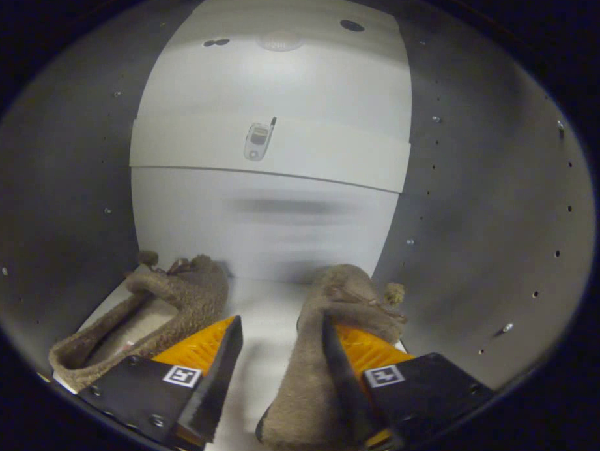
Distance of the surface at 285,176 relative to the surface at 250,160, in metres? approximately 0.042 metres
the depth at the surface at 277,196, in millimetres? approximately 234 millimetres
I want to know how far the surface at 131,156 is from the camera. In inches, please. approximately 7.5 inches
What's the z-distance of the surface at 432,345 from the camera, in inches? approximately 5.5 inches
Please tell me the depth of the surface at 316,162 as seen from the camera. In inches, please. approximately 8.8 inches
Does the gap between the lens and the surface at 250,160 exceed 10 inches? no
